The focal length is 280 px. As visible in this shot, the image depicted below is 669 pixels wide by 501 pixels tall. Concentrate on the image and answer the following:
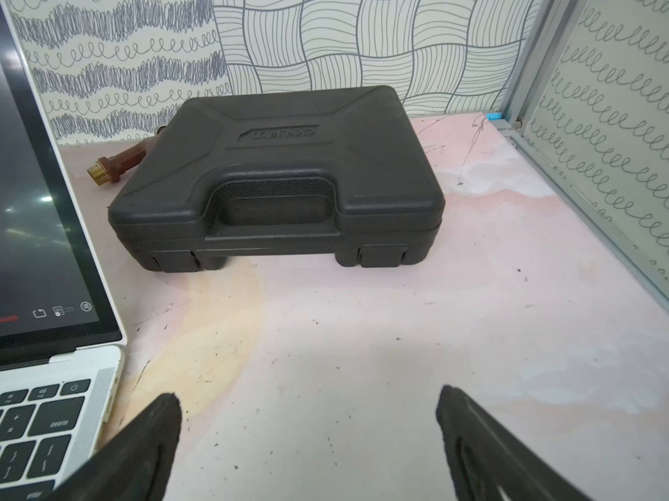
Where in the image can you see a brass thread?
(121,160)

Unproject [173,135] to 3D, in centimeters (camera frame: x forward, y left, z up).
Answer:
(23.6, 14.5, 9.7)

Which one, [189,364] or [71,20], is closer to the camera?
[189,364]

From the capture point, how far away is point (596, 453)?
159mm

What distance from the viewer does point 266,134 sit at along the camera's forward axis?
0.236 metres

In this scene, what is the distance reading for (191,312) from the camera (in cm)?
20.2

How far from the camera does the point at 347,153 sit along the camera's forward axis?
8.61 inches

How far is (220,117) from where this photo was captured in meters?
0.258

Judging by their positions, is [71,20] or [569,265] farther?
[71,20]

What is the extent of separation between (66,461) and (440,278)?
0.832 feet

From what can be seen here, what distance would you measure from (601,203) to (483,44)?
230 mm

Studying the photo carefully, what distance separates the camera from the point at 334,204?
7.70 inches

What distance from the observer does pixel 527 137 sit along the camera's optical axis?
16.84 inches

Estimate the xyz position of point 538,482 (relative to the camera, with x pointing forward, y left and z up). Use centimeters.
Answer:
(6.6, -4.3, -4.7)

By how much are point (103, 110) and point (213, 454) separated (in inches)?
17.35

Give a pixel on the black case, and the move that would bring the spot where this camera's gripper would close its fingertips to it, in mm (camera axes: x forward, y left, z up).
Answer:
[278, 173], offset (110, 33, 102)

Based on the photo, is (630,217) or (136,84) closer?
(630,217)

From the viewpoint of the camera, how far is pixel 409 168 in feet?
0.675

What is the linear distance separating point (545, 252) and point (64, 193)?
33.7 cm
